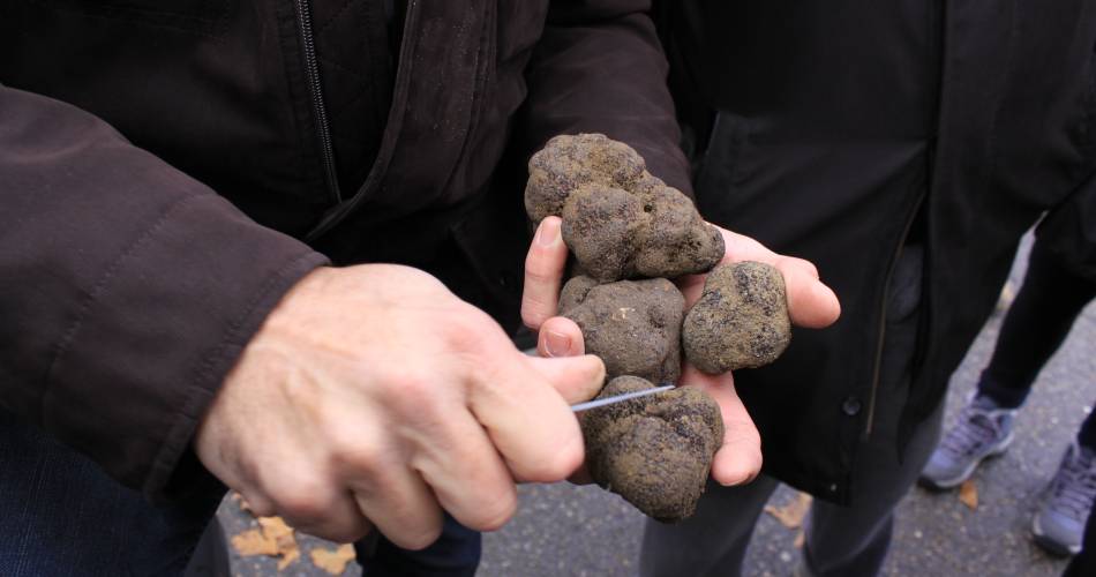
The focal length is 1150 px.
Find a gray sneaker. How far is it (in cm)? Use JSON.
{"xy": [969, 443], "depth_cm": 158.6}
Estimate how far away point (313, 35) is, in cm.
77.7
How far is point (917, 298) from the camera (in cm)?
104.7
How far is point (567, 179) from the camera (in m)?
0.875
